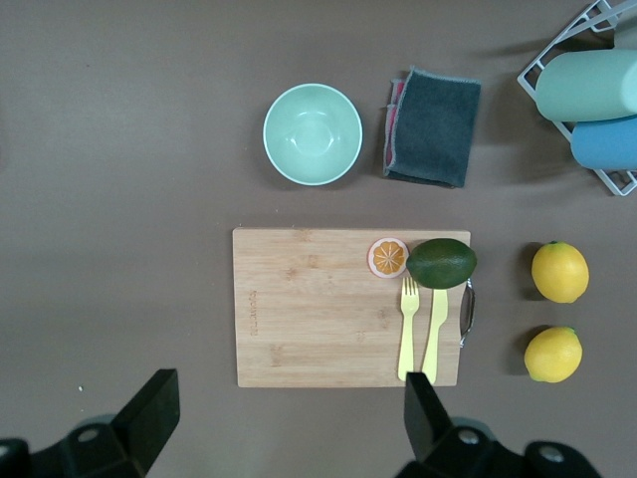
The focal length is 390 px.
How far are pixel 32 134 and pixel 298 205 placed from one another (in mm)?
369

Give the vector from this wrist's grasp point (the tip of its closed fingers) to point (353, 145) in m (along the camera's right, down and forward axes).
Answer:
(0.052, -0.178, 0.319)

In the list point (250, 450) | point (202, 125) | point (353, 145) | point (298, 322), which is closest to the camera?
point (353, 145)

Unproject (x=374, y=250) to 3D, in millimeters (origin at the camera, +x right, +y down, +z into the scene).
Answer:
(74, 14, 535)

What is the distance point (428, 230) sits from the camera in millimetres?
541

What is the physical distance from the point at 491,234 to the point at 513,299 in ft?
0.348

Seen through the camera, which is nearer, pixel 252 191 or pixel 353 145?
pixel 353 145

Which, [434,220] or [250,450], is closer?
[434,220]

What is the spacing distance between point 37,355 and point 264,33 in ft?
1.854

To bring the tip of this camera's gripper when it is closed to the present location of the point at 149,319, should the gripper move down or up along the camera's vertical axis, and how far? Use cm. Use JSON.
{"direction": "down", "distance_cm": 5.5}

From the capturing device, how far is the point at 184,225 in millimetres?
539

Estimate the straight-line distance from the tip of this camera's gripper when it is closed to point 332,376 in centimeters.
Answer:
43.7

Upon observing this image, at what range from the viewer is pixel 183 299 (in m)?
0.557

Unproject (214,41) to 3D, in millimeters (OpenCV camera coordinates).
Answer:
(-138, -259, 497)

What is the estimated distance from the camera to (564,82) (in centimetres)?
43.0

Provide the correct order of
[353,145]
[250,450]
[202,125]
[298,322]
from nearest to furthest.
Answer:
[353,145]
[202,125]
[298,322]
[250,450]

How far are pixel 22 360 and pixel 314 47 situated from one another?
0.618 meters

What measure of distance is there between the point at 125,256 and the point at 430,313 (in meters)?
0.443

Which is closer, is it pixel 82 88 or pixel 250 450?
pixel 82 88

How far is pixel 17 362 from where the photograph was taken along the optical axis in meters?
0.569

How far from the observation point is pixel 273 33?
0.497 m

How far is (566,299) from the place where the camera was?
0.520m

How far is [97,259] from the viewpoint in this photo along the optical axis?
544 mm

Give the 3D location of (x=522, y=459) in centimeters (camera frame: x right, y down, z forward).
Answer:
(5.3, 5.8, 10.1)

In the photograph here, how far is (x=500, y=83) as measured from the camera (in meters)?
0.514

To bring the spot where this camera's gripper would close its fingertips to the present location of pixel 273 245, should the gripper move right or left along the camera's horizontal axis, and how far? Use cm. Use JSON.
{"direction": "left", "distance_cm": 5.5}

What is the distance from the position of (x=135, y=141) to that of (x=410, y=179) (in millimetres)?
377
